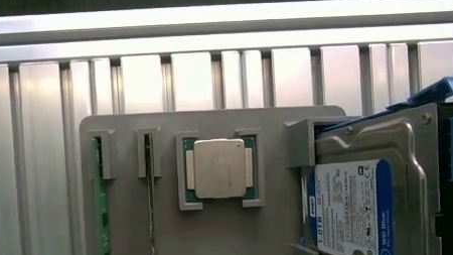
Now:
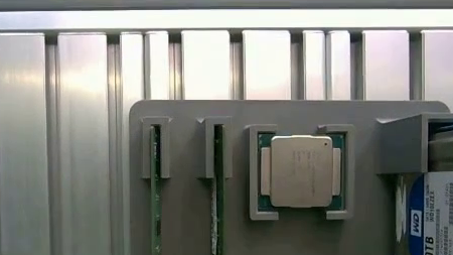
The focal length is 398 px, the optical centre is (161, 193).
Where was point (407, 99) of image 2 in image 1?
[309, 104]
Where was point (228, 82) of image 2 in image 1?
[161, 96]
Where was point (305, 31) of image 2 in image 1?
[223, 52]
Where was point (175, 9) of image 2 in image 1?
[114, 39]
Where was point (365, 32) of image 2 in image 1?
[274, 51]
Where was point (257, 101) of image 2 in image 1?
[181, 112]
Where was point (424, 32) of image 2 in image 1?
[322, 48]
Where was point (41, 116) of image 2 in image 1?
[8, 133]
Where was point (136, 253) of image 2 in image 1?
[90, 241]
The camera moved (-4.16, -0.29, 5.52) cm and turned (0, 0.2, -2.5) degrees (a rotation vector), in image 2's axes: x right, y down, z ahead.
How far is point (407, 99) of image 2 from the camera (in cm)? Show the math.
Match in image 1: (309, 104)
Lens distortion: small
Without the rotation = (309, 104) rotated by (0, -0.2, 2.5) degrees = (311, 111)
Parallax in x = 311 - 407 = -96 px
Pixels from centre = 311 - 161 = 150 px
Depth = (focal length * move right - pixels from centre * move ahead) / parallax = (398 * (-4.16) - 150 * 5.52) / (-96) = (-1655.68 - 828) / (-96) = -2483.68 / (-96) = 25.9 cm
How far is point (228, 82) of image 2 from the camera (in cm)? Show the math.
Match in image 1: (161, 96)
Lens distortion: small
Without the rotation = (161, 96) rotated by (0, -0.2, 2.5) degrees = (164, 96)
Parallax in x = 164 - 228 = -64 px
Pixels from centre = 164 - 161 = 3 px
Depth = (focal length * move right - pixels from centre * move ahead) / parallax = (398 * (-4.16) - 3 * 5.52) / (-64) = (-1655.68 - 16.56) / (-64) = -1672.24 / (-64) = 26.1 cm
